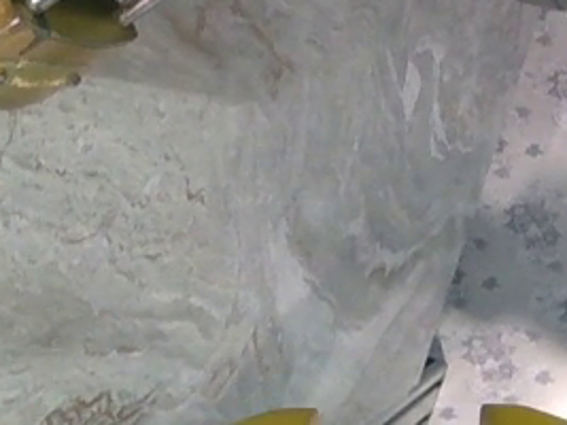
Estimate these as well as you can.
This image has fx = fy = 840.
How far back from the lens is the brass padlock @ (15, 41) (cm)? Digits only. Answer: 13.8
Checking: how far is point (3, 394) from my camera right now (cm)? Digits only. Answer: 20.5
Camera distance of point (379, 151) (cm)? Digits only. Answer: 37.4
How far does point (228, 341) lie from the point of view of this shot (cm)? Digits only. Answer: 30.4
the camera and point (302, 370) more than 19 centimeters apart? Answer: Yes
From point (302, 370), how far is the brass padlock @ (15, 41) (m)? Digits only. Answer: 0.271
